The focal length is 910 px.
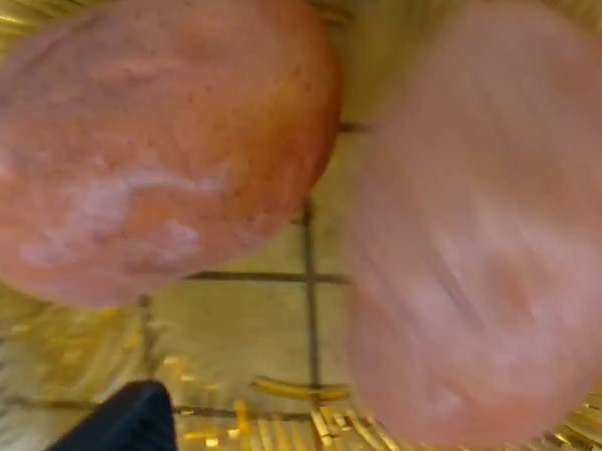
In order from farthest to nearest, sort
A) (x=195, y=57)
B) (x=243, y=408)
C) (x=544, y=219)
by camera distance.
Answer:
(x=243, y=408)
(x=195, y=57)
(x=544, y=219)

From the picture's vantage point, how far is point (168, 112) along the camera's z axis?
0.582 feet

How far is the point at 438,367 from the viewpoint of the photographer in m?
0.168

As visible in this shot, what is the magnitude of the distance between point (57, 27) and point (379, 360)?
0.097 meters

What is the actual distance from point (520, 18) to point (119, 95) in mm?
77

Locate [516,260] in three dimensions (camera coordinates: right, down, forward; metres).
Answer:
(0.038, 0.006, 0.159)

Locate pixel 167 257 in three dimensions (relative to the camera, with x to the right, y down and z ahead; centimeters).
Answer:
(-2.8, 0.7, 19.4)

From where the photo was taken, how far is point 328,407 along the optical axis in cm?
24.9

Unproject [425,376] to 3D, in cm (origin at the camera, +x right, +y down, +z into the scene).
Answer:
(2.3, 2.8, 17.0)

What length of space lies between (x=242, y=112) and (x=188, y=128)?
1.1cm

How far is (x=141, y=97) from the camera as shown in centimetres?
17.8

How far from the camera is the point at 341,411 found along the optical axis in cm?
24.8

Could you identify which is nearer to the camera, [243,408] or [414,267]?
[414,267]

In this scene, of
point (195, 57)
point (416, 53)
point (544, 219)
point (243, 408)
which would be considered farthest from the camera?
point (243, 408)

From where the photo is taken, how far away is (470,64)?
0.526ft

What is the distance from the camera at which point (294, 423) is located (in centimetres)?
25.3

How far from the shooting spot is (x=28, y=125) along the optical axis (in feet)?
0.610

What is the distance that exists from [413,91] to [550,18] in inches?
1.15

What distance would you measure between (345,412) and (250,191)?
0.282 feet

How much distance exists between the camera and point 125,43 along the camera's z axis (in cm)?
18.3

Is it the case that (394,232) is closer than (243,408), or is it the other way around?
(394,232)

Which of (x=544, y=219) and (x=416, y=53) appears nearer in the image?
(x=544, y=219)
